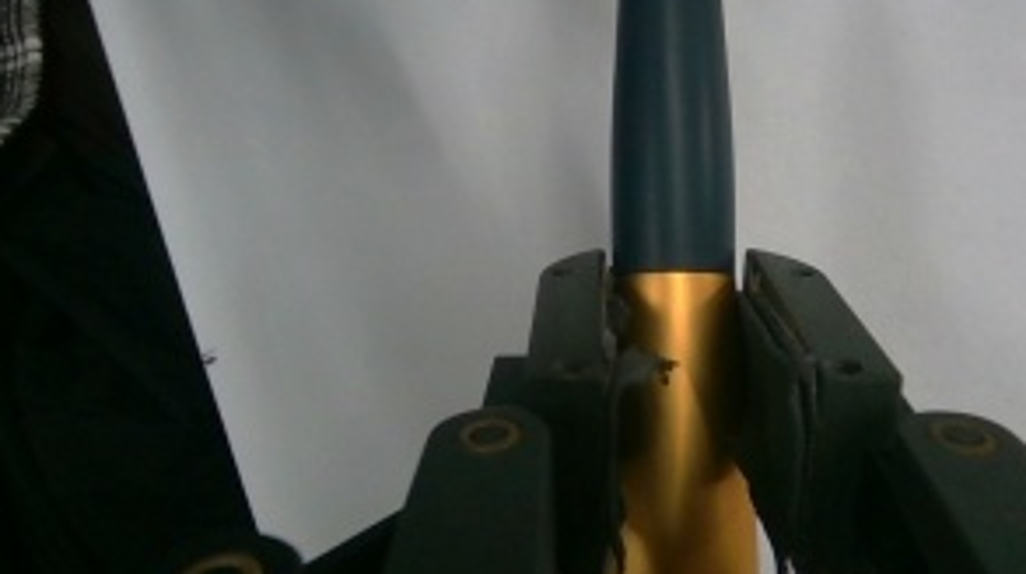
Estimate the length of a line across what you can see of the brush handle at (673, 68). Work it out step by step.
True size ~ 1.4 cm
Opposite edges: (618, 68), (726, 68)
Apparent size = 726 - 618 = 108 px
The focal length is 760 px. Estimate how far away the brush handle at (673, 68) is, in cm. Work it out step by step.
Distance from the camera = focal length * true size / apparent size = 760 * 1.4 / 108 = 9.9 cm
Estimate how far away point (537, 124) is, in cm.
17.8
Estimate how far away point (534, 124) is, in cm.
17.8
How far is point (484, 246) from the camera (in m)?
0.176
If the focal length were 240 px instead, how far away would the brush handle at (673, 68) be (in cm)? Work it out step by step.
Distance from the camera = focal length * true size / apparent size = 240 * 1.4 / 108 = 3.1 cm
